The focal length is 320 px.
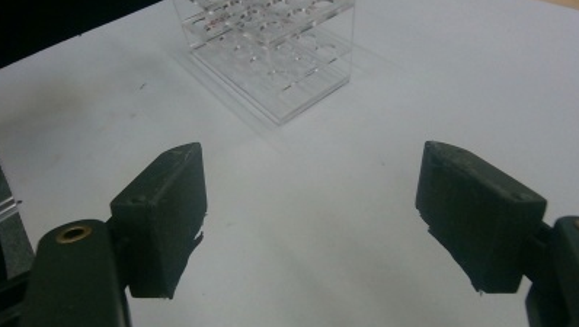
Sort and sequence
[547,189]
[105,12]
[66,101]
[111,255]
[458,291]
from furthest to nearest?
[105,12], [66,101], [547,189], [458,291], [111,255]

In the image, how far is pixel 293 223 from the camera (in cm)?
20.1

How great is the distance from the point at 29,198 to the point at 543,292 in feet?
0.97

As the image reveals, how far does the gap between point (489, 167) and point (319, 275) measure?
0.396 feet

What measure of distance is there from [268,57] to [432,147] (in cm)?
14.3

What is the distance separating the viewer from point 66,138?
0.877 feet

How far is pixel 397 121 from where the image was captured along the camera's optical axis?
0.807 ft

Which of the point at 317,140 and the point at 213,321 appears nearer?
the point at 213,321

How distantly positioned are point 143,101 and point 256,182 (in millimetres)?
147

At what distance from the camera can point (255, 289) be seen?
177 millimetres

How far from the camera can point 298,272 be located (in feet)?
0.59

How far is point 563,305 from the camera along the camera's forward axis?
6.0 centimetres

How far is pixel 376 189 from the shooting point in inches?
8.28

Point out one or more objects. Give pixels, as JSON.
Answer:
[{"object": "clear rack", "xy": [272, 47]}]

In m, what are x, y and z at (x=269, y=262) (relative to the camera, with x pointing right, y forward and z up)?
(-0.012, 0.186, -0.058)

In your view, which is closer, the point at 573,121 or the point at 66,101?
the point at 573,121

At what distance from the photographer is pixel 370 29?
0.33m

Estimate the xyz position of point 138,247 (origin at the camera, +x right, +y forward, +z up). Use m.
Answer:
(-0.034, 0.070, -0.019)
